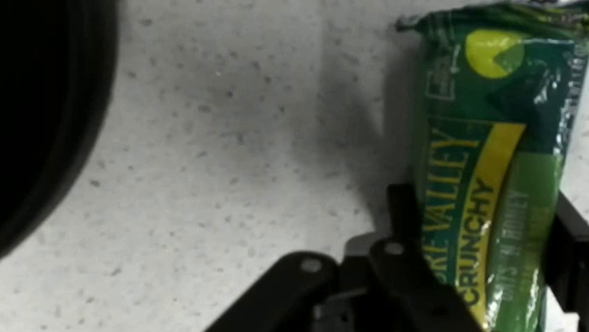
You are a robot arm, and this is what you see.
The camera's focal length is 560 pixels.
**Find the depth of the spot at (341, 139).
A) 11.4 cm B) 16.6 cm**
B)

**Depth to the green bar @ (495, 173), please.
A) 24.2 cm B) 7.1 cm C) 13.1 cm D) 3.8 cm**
C)

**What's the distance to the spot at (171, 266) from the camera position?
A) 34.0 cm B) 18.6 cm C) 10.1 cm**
B)

